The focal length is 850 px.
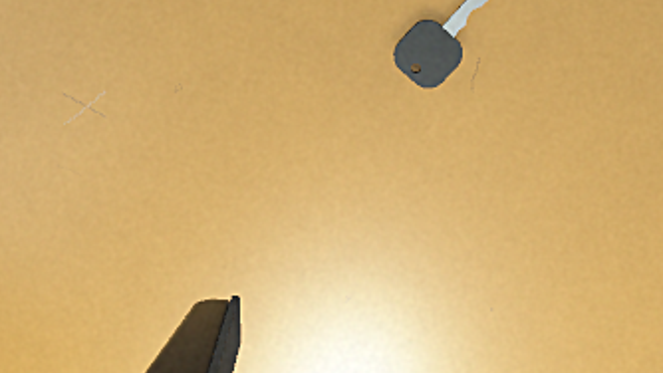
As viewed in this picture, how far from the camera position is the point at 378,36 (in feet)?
1.051

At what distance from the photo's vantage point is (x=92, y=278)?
0.363 meters

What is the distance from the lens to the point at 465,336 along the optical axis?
14.30 inches

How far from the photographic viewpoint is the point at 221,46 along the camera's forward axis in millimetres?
325

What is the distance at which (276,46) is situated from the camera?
32.4 centimetres

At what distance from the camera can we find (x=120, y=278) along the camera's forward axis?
363 millimetres

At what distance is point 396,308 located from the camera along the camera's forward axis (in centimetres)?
36.0
